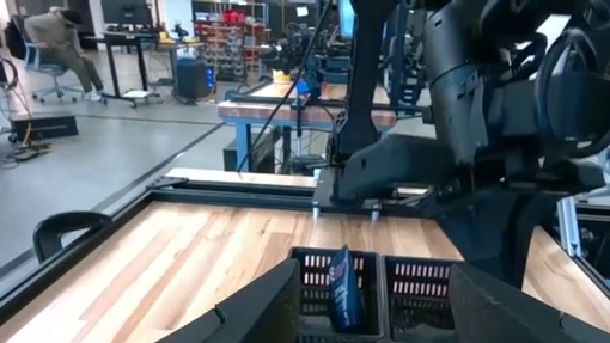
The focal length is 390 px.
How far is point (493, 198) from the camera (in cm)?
23.3
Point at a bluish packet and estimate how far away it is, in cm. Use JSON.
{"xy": [343, 287], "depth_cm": 43.1}
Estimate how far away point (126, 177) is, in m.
2.947
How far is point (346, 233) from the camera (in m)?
0.645
